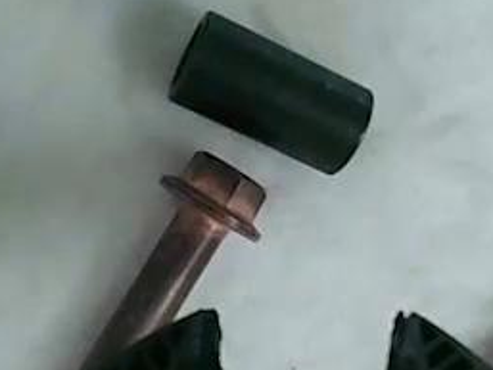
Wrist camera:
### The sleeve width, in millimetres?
17

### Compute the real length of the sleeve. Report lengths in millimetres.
34

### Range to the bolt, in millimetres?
157

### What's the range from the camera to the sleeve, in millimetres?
151

